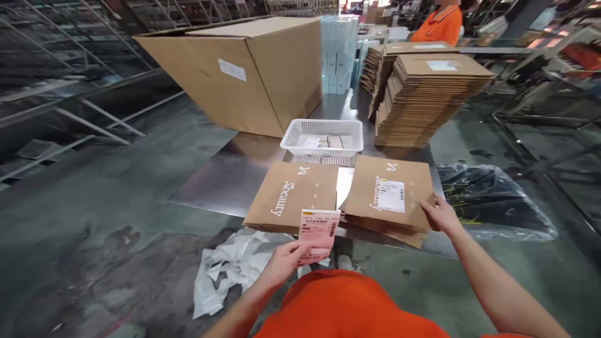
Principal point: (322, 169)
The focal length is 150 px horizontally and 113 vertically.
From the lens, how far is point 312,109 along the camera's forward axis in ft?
3.662

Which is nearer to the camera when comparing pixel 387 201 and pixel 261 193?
pixel 387 201

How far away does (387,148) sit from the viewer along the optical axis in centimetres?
83.2

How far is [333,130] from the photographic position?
0.881m

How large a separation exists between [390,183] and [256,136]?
0.894 m

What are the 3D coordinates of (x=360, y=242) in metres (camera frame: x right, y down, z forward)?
(0.295, 0.757, 1.173)

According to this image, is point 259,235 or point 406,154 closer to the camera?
point 406,154

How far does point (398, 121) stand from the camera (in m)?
0.678

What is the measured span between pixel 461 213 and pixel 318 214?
1155 millimetres

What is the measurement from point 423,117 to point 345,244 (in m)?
1.214

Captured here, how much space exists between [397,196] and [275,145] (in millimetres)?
761

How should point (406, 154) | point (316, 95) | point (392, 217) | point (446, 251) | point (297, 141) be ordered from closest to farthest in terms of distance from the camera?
point (392, 217) → point (446, 251) → point (406, 154) → point (297, 141) → point (316, 95)

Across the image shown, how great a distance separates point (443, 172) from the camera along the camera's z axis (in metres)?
0.841

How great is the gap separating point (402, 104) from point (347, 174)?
449mm

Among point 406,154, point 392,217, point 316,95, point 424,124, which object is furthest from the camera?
point 316,95

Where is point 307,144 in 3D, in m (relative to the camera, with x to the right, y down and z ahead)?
(-0.089, -0.206, 0.895)

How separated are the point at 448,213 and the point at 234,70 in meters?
0.937

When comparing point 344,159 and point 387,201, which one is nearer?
point 387,201

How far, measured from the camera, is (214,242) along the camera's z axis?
4.010 feet

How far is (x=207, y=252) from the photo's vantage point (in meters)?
1.178

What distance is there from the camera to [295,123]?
0.859 meters

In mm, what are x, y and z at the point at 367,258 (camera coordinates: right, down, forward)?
(339, 883, 1126)

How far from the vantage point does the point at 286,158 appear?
830 millimetres
